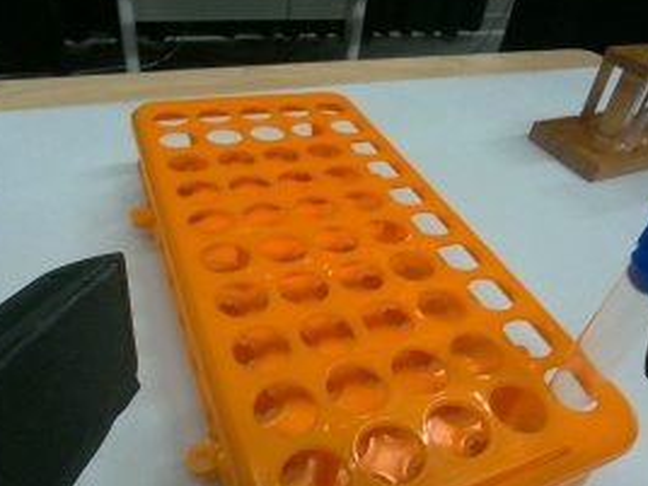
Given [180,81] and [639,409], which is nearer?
[639,409]

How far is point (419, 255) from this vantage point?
21.0 centimetres

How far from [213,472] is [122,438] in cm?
4.1

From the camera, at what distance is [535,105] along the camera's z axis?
47.1cm

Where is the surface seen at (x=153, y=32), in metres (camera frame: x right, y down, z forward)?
(-0.659, -0.816, 2.072)

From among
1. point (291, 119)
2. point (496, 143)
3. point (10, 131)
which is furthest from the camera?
point (496, 143)

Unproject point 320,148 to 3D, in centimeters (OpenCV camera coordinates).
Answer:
(-0.2, -4.8, 27.2)

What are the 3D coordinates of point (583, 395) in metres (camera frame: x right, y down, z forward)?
(0.082, 0.048, 0.161)

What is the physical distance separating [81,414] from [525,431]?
0.438 feet

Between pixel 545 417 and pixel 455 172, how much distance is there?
230mm

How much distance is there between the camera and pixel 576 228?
32.5cm

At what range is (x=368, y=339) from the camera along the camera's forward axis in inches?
6.78

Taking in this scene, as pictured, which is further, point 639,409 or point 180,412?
point 639,409

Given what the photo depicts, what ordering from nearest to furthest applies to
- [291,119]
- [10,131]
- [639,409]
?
1. [639,409]
2. [291,119]
3. [10,131]

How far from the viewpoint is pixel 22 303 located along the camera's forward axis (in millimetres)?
72

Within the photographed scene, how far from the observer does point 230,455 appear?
139mm

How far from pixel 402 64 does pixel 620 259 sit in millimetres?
344

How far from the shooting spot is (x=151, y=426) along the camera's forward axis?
193mm

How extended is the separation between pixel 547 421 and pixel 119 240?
0.698 ft

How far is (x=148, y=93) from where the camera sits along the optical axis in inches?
17.55

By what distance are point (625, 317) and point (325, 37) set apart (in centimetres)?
241.3

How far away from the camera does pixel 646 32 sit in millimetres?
1154
